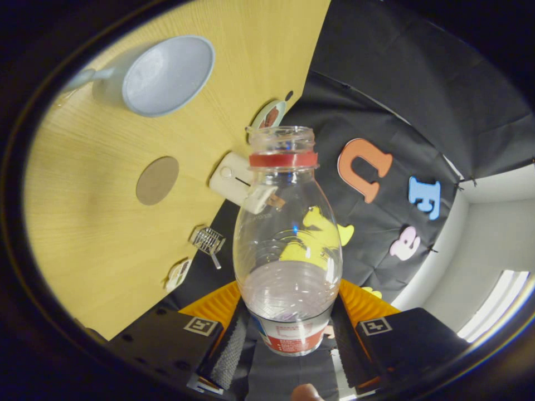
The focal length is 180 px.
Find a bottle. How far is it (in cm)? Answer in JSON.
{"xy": [287, 239], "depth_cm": 8.2}
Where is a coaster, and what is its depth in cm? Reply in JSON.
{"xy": [157, 180], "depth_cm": 26.3}
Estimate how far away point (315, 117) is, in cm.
83.4
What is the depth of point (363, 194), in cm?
93.1
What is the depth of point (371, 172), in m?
0.930
